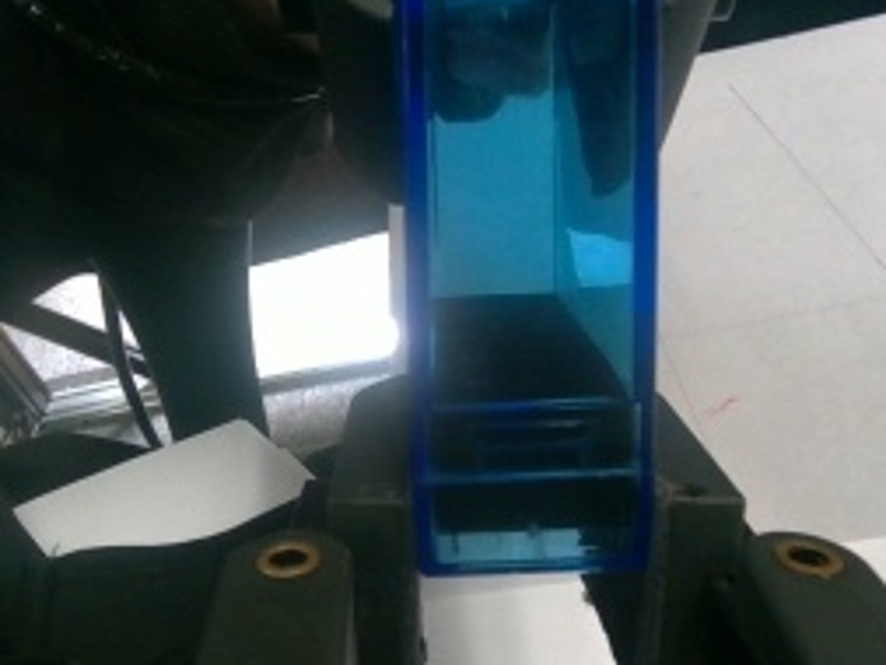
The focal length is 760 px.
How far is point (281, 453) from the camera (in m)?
0.335
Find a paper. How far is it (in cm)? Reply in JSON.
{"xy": [190, 491], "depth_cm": 30.7}
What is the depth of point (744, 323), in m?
0.288
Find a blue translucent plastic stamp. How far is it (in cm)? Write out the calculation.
Location: (530, 47)
Edge pixels: (411, 274), (653, 274)
Apparent size = 653 - 411 = 242 px
Actual size ~ 2.5 cm
Depth = focal length * actual size / apparent size = 760 * 2.5 / 242 = 7.9 cm
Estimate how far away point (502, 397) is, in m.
0.081
